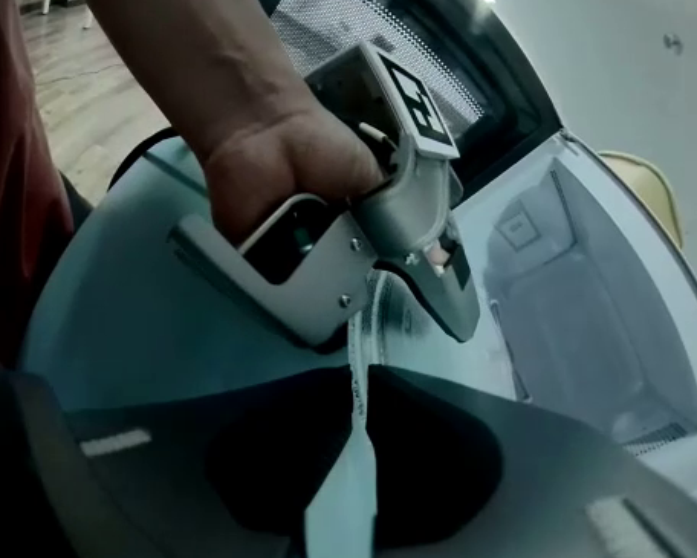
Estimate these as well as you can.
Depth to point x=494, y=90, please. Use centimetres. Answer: Estimated at 14.4 centimetres.
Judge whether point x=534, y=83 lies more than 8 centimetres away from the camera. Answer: yes
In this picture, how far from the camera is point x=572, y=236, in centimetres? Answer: Its depth is about 28.7 centimetres.
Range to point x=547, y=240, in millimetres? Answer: That's 316 millimetres.
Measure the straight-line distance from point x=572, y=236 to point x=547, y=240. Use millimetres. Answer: Just about 43 millimetres.
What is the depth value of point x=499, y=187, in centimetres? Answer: Roughly 21.5 centimetres from the viewpoint.
